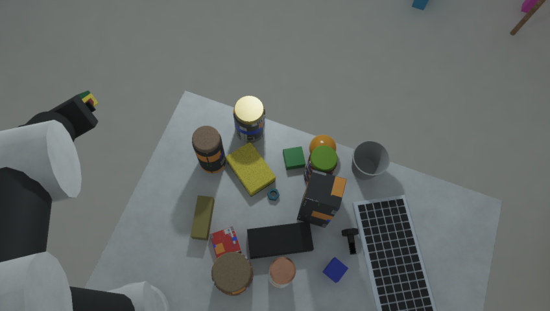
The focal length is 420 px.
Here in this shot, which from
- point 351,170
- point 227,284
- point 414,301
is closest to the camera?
point 227,284

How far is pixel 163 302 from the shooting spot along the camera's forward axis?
898 millimetres

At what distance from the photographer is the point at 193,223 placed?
959 millimetres

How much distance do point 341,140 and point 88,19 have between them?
4.999ft

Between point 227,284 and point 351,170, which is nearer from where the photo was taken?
point 227,284

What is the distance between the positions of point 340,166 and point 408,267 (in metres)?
0.285

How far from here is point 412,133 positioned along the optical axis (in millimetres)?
2139

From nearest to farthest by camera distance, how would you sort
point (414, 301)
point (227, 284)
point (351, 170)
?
1. point (227, 284)
2. point (414, 301)
3. point (351, 170)

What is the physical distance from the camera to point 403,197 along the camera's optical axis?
40.14 inches

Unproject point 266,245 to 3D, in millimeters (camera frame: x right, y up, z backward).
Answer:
(-18, -202, -951)

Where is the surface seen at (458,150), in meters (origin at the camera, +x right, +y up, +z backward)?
(0.920, 0.024, -2.113)

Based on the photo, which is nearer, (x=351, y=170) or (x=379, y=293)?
(x=379, y=293)

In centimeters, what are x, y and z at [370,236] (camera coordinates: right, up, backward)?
(22.2, -18.7, -98.1)

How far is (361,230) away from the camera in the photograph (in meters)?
0.988

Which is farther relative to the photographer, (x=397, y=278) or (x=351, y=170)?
(x=351, y=170)

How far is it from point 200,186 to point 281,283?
32.9cm

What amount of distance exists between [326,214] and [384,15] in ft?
6.017

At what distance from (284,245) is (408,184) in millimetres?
350

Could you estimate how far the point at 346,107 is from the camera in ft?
7.146

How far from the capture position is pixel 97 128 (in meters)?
2.089

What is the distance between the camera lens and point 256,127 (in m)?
0.986

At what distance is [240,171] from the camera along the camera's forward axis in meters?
1.013

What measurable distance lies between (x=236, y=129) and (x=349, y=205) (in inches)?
13.07
